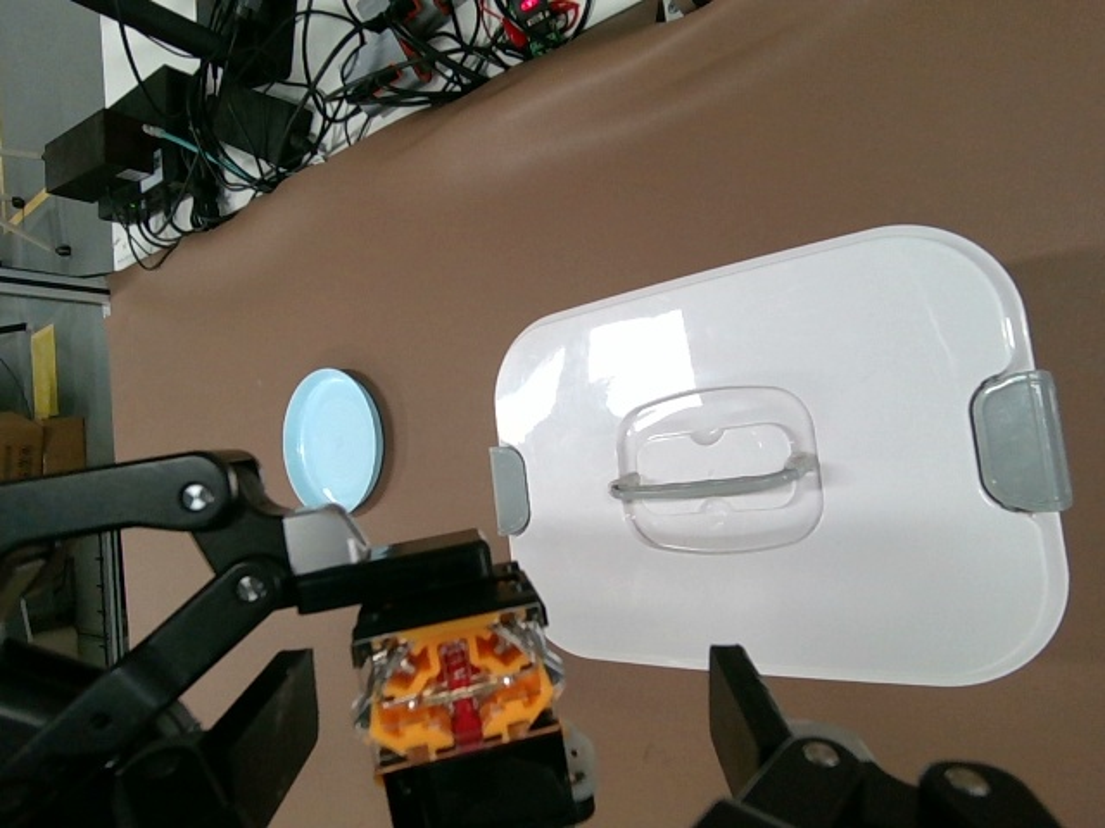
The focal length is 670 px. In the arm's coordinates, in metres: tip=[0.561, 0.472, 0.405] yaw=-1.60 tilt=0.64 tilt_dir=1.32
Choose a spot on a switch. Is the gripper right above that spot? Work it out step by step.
Switch: at (456, 683)
Going straight down, the gripper lands at: (803, 528)
Offset right in the image ~ 0.022 m, after correcting for the viewing angle (in raw pixels, the point is left of the landing spot)
Offset up in the image ~ 0.012 m, after correcting for the viewing angle (in raw pixels, the point is below the landing spot)
Image right, in the arm's axes = (cos(yaw), sin(yaw)) = (cos(-1.60), sin(-1.60)) = (-0.029, -1.000)
Image up, in the arm's axes = (-sin(yaw), cos(yaw)) = (1.000, -0.029)
Move = offset right * image right + offset up * image up = 0.022 * (-0.029, -1.000) + 0.012 * (1.000, -0.029) = (0.011, -0.022) m
Goal = tip + move = (0.561, 0.472) + (0.011, -0.022) = (0.572, 0.450) m
Distance to move = sqrt(0.011**2 + (-0.022)**2) = 0.025 m
Lined up (within 0.02 m)? 0.025 >= 0.02, so no
